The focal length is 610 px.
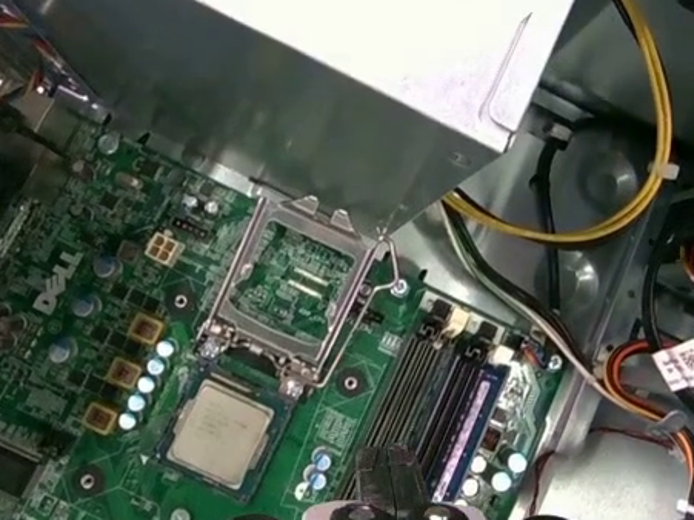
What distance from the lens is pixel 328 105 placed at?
0.13 m

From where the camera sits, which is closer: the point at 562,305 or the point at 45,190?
the point at 45,190

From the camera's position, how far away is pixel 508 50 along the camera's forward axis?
0.378 ft

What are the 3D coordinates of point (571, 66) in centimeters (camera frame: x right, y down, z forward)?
(9.5, -8.2, 25.2)

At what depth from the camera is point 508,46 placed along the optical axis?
0.12 meters

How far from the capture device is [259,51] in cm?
12.0

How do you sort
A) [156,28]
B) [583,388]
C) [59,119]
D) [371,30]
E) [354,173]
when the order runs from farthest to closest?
[583,388] → [59,119] → [354,173] → [156,28] → [371,30]

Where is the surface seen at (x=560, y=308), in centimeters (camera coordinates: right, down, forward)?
(9.5, 2.1, 27.1)

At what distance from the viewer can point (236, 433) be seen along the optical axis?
0.777 feet

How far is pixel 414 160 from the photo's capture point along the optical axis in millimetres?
140

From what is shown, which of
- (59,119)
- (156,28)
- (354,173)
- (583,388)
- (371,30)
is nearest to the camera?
(371,30)

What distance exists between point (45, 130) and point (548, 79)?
0.21 metres

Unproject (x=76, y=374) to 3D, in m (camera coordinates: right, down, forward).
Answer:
(-0.104, 0.044, 0.237)

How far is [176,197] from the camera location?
24.7cm

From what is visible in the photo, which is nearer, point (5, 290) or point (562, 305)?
point (5, 290)

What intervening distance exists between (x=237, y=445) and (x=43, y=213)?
119mm

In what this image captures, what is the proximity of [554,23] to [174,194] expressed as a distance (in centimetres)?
17.2

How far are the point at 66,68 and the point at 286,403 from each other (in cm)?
14.8

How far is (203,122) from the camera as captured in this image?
198 mm

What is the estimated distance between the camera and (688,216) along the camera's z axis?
0.24 metres

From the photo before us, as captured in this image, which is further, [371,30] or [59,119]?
[59,119]

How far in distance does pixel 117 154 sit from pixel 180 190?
0.096 ft
